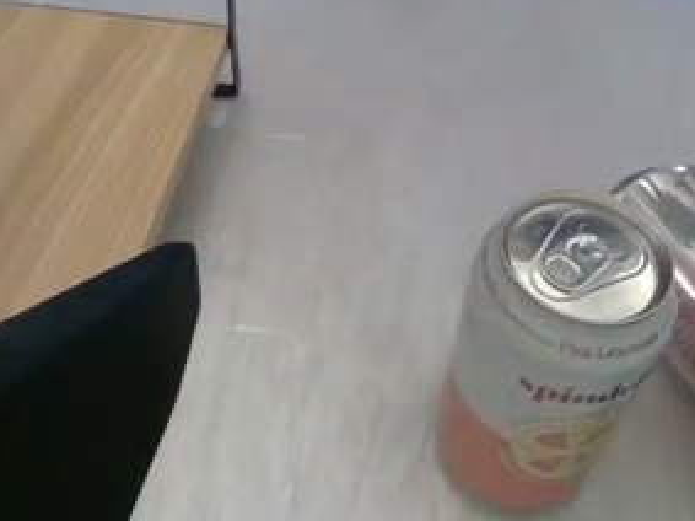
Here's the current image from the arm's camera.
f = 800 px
the pale can @ column 570, row 305 distance from lens: 230 millimeters
width of the pale can @ column 570, row 305 in scene: 58 millimeters
